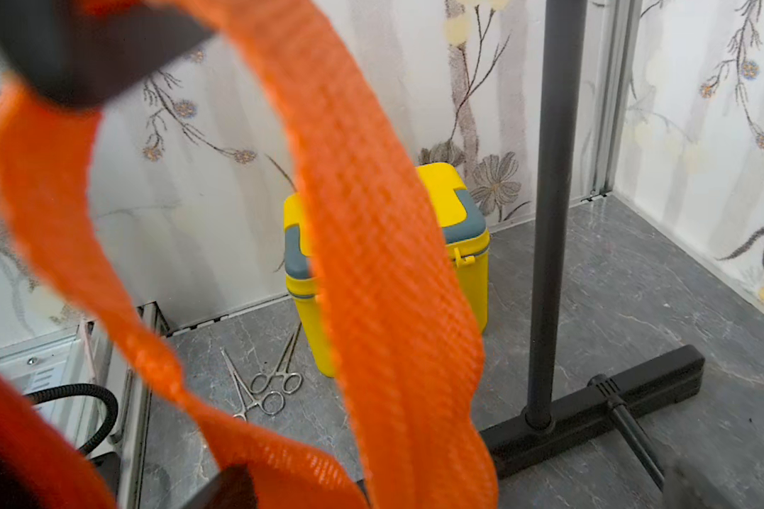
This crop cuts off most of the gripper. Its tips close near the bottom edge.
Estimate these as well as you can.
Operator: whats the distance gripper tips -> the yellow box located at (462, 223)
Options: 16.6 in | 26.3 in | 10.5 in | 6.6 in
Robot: 16.6 in
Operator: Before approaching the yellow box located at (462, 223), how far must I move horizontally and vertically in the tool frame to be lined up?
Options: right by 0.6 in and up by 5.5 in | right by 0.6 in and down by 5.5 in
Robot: right by 0.6 in and down by 5.5 in
